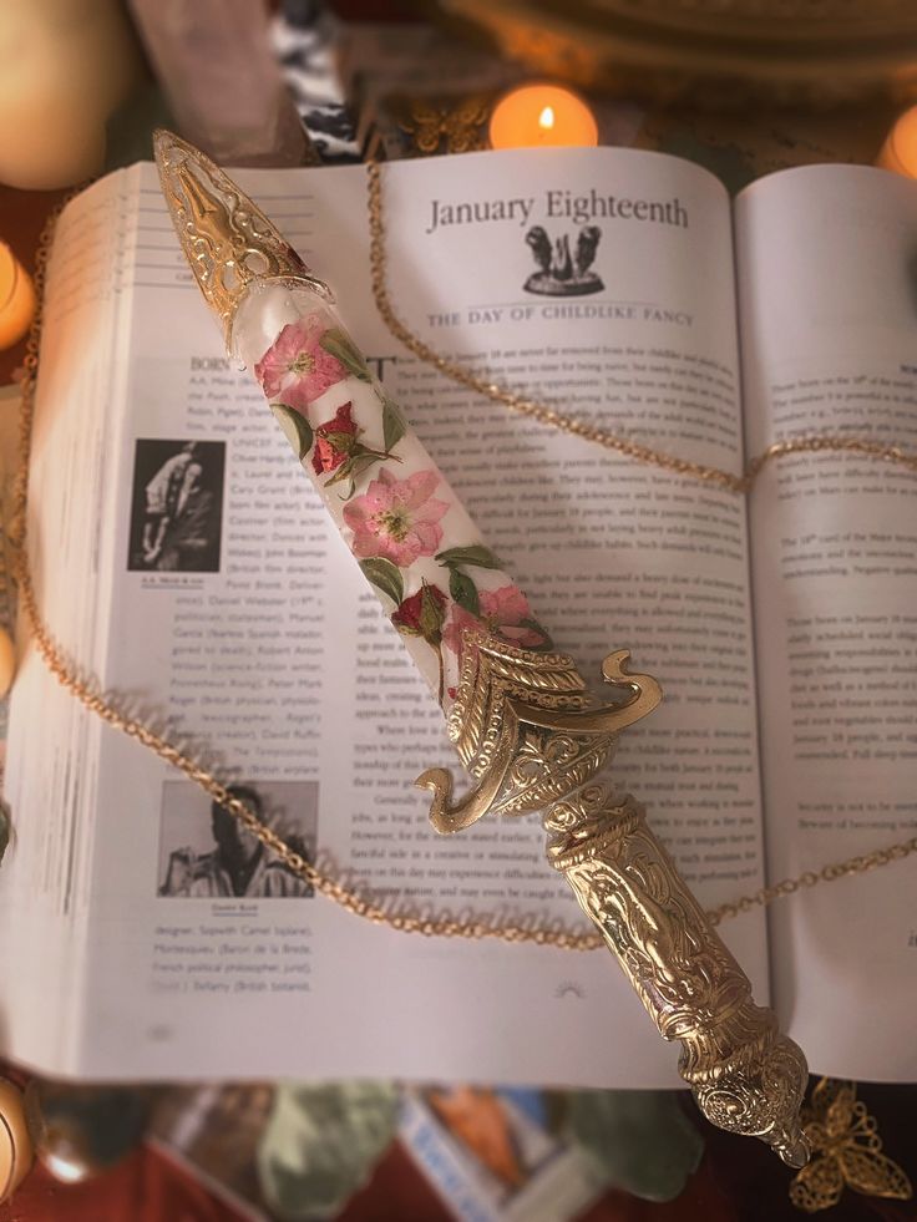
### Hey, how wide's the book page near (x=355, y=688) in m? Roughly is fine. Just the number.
0.21

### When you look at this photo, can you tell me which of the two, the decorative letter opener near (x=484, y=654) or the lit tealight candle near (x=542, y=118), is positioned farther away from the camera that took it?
lit tealight candle

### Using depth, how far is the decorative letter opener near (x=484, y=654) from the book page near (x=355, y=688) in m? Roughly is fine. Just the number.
0.06

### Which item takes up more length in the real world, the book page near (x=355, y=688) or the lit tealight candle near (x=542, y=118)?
book page

